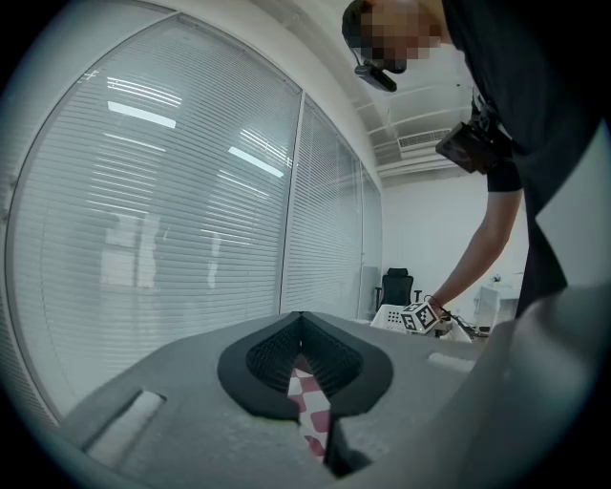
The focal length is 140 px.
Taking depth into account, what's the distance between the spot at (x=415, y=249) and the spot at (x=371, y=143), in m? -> 2.077 m
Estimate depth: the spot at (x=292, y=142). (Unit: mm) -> 759 mm
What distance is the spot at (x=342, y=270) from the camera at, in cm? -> 115.7 cm
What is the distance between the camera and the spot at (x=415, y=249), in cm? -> 209.1 cm
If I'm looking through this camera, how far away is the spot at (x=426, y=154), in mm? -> 1640 mm
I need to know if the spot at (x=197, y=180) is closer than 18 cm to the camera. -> nope
